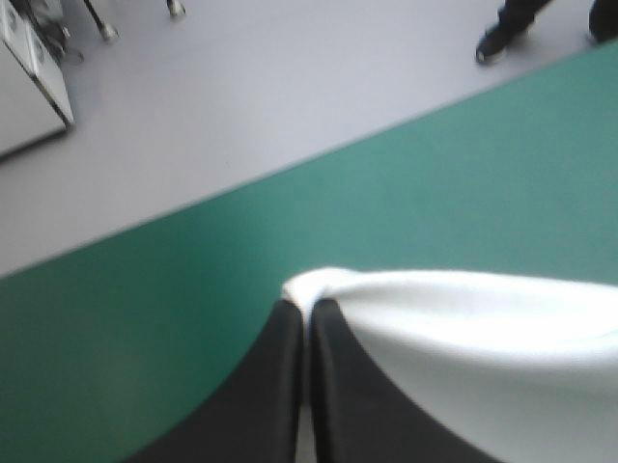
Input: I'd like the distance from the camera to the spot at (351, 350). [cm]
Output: 9.0 cm.
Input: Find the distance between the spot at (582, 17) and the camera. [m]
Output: I'd say 1.977 m.
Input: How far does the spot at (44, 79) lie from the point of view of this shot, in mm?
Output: Its depth is about 2006 mm.
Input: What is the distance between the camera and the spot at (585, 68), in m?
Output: About 0.660 m.
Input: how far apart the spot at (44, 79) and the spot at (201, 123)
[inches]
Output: It comes to 26.1 in.
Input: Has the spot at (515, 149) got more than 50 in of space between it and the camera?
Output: No
